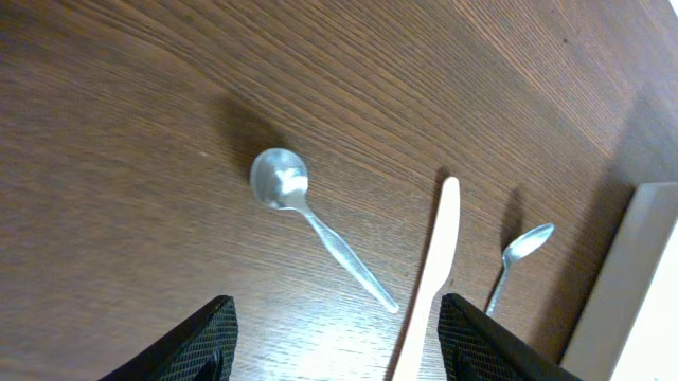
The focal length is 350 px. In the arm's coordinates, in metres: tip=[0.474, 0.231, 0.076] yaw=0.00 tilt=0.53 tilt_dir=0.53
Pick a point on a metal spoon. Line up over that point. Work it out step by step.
Metal spoon: pixel (279, 176)
Spot straight below the gripper: (259, 228)
Offset right in the image ≈ 0.006 m
Offset up in the image ≈ 0.028 m
Image right, in the arm's axes = (cos(yaw), sin(yaw)) = (cos(0.00), sin(0.00)) = (1.000, 0.000)
Image up, in the arm's axes = (-sin(yaw), cos(yaw)) = (0.000, 1.000)
Move = offset right * image right + offset up * image up = 0.006 * (1.000, 0.000) + 0.028 * (0.000, 1.000) = (0.006, 0.028) m
Goal = tip + move = (0.474, 0.231) + (0.006, 0.028) = (0.480, 0.259) m
Length of the move = sqrt(0.006^2 + 0.028^2) = 0.029 m
Lined up to begin with (within 0.02 m)? 0.029 >= 0.02, so no
